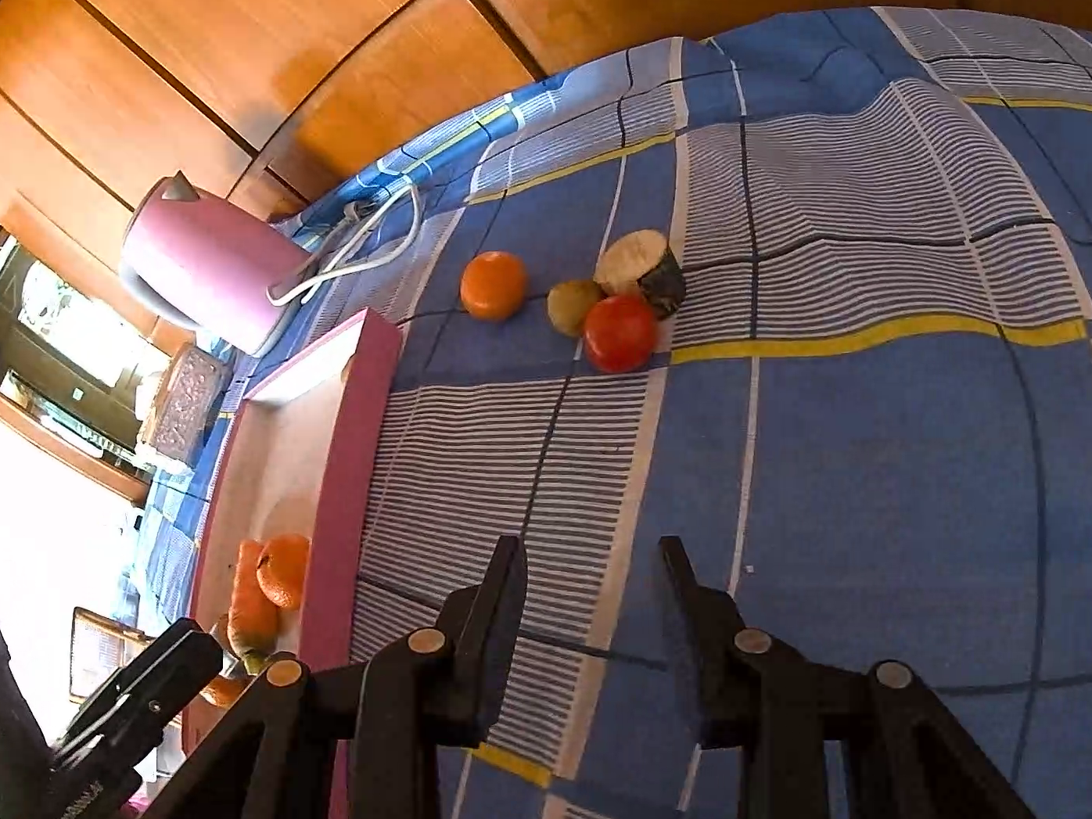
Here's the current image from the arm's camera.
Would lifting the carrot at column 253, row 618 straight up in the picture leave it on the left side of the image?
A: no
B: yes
B
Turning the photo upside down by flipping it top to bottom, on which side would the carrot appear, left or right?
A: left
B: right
A
